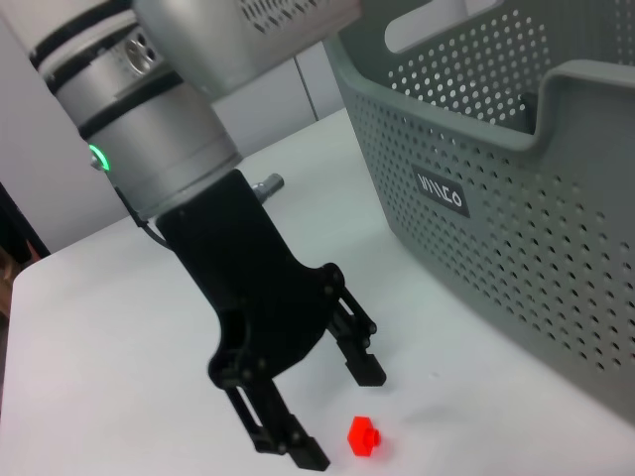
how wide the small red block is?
About 20 millimeters
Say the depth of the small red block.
About 332 millimeters
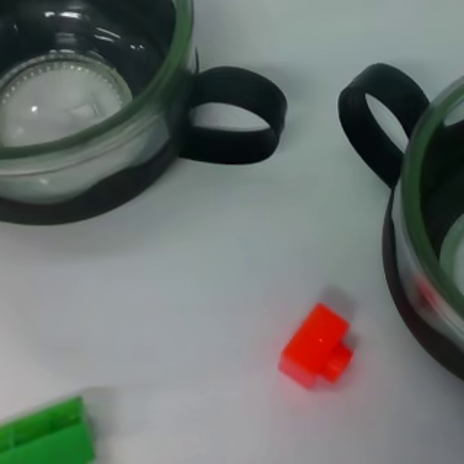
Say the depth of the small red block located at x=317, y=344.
About 207 millimeters
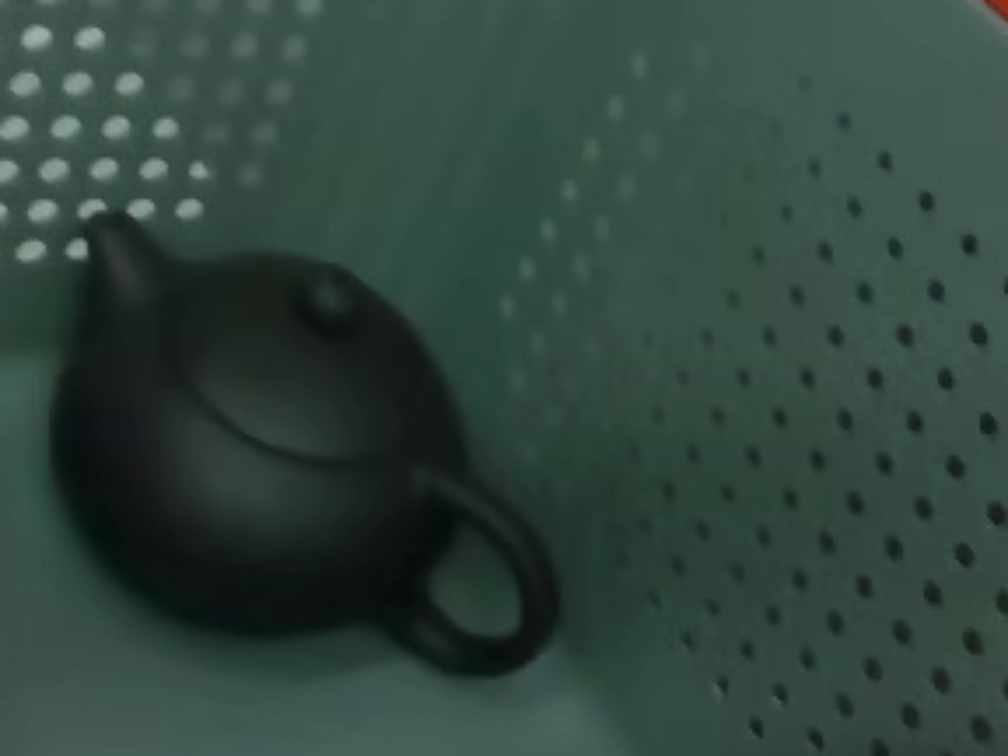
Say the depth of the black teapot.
About 385 millimeters
